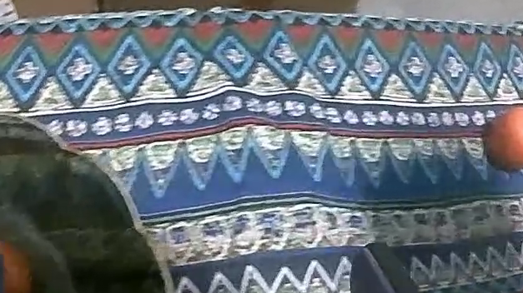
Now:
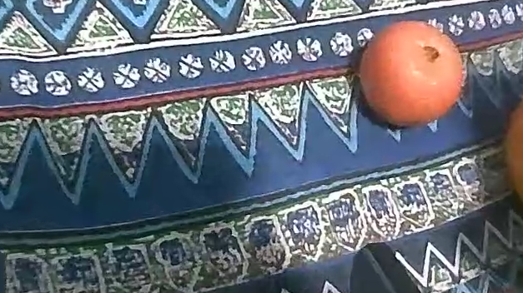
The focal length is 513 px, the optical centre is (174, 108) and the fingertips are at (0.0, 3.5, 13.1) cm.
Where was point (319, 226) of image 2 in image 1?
[468, 219]
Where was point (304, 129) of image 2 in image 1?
[460, 164]
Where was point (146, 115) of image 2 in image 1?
[381, 142]
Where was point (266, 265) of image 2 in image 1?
[443, 236]
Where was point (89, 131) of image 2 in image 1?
[353, 146]
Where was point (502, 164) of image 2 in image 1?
out of view
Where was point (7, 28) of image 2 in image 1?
[303, 76]
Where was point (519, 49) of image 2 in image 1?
out of view
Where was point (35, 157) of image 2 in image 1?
[328, 155]
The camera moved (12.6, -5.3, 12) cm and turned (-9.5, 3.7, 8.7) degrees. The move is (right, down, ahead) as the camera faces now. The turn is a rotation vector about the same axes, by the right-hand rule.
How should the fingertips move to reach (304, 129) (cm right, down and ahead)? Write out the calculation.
In image 1: (460, 164)
Lens distortion: too large to triangulate
Depth by eye ≈ 21.3 cm
Right of the camera = (x - centre x) · depth / focal length = (304 - 174) · 21.3 / 513 = 5.4 cm
Down from the camera = (y - centre y) · depth / focal length = (129 - 108) · 21.3 / 513 = 0.9 cm
From the fingertips = (right, down, depth) - fingertips = (5.4, 0.9, 21.3) - (0.0, 3.5, 13.1) = (5.4, -2.6, 8.2) cm
Between the fingers? no
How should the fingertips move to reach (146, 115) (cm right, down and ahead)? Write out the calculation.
In image 1: (381, 142)
Lens distortion: too large to triangulate
Depth by eye ≈ 20.8 cm
Right of the camera = (x - centre x) · depth / focal length = (146 - 174) · 20.8 / 513 = -1.1 cm
Down from the camera = (y - centre y) · depth / focal length = (115 - 108) · 20.8 / 513 = 0.3 cm
From the fingertips = (right, down, depth) - fingertips = (-1.1, 0.3, 20.8) - (0.0, 3.5, 13.1) = (-1.1, -3.2, 7.7) cm
Between the fingers? no
